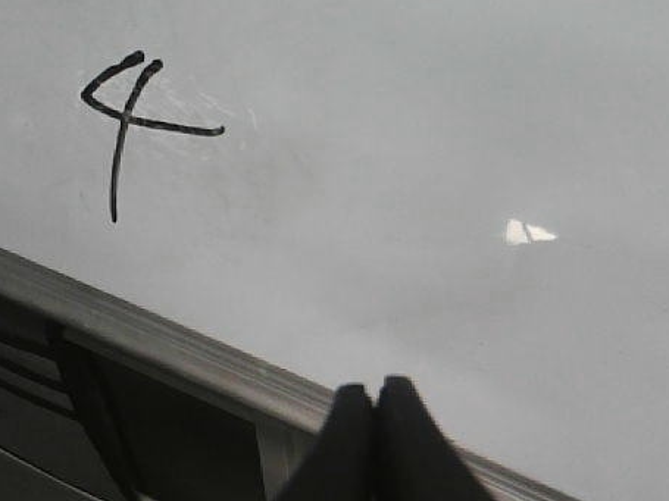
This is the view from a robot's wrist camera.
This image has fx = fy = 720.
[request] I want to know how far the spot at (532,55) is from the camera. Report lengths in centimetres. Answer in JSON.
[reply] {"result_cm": 24.8}
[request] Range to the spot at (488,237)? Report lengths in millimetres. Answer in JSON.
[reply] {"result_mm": 261}
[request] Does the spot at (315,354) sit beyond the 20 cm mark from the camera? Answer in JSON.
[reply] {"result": true}
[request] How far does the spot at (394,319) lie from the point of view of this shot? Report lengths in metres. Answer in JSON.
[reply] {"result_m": 0.277}
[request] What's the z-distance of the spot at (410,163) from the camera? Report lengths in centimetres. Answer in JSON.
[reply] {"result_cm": 26.9}
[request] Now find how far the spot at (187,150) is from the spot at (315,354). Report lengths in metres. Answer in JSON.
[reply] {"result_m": 0.099}
